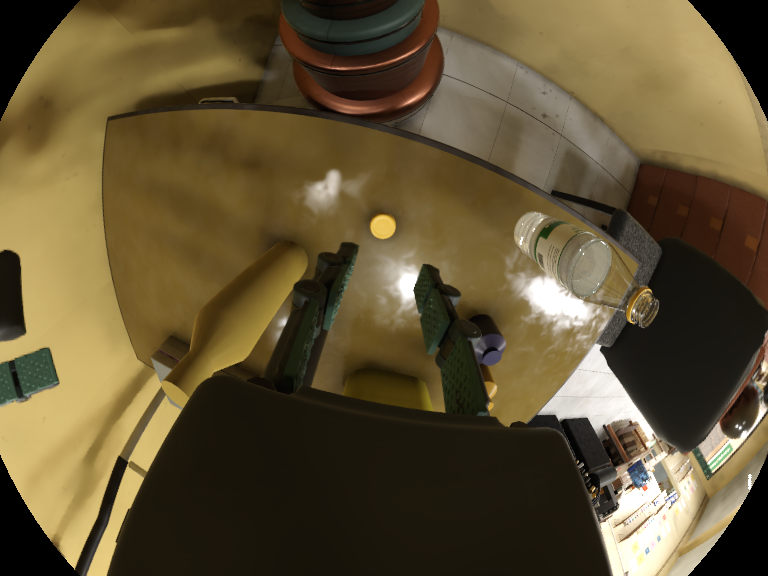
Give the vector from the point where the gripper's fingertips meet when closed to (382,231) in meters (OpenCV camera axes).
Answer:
(-0.004, -0.062, 0.126)

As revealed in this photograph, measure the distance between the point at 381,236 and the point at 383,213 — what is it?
0.092 ft

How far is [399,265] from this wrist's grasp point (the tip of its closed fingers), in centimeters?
16.2

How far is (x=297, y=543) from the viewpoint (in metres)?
0.02

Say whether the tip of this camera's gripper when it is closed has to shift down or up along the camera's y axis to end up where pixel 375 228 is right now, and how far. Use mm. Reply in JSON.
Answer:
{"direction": "up", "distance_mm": 66}

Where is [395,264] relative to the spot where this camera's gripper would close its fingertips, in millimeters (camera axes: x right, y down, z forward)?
(13, -26, 159)

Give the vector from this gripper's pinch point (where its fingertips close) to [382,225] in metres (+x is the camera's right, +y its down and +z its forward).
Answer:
(-0.004, -0.069, 0.123)

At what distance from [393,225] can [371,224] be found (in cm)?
2.6

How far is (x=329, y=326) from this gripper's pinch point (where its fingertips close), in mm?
60

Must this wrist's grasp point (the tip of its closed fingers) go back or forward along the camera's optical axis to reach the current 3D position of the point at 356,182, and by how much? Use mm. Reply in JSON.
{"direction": "forward", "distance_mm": 111}

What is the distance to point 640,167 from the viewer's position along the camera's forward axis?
0.76 meters

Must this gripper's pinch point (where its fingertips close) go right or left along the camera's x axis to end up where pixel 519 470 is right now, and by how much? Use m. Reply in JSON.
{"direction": "right", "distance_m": 0.026}

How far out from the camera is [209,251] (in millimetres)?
321

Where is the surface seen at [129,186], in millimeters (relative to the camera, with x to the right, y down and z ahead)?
(-458, -183, 260)

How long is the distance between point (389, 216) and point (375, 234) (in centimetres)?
2.8

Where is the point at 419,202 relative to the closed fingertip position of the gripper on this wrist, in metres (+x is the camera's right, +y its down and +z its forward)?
(0.041, -0.098, 0.121)

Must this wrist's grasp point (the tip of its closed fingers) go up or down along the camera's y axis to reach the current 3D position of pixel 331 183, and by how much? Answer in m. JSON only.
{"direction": "up", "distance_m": 0.121}

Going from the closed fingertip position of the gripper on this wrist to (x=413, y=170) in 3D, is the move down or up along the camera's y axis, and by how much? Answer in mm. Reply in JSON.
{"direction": "up", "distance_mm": 133}

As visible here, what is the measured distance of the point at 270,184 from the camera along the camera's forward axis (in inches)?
11.04

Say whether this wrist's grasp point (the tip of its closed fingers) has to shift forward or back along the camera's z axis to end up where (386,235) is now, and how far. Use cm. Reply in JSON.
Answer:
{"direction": "forward", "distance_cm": 12.8}
